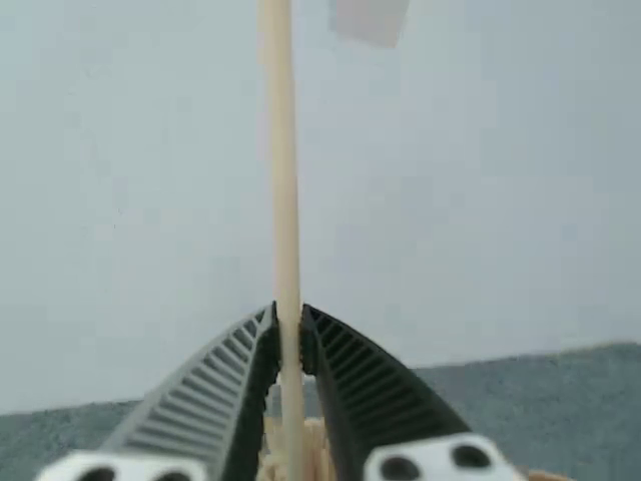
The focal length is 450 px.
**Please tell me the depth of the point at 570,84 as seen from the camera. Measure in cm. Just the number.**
42.0

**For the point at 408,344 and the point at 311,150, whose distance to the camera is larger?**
point at 408,344

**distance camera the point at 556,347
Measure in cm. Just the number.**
59.4

